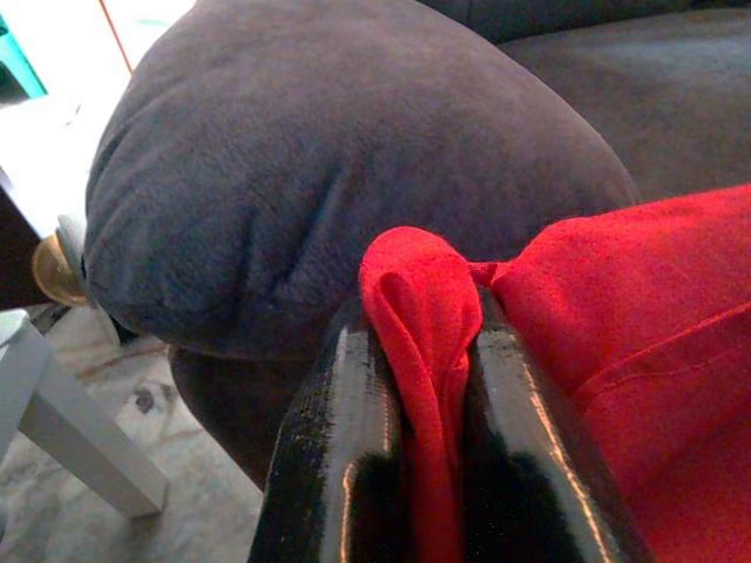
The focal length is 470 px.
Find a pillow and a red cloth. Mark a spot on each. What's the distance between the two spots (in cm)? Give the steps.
Pillow: at (279, 131), depth ≈ 16.2 cm
Red cloth: at (627, 302), depth ≈ 8.8 cm
Difference in the image plane ≈ 9.7 cm
Depth difference = 16.2 - 8.8 = 7.4 cm
Distance = √(difference in the image plane² + depth difference²) = √(9.7² + 7.4²) = 12.2 cm
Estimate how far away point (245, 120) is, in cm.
16.6
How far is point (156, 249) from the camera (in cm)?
15.8
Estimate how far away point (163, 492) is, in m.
0.683
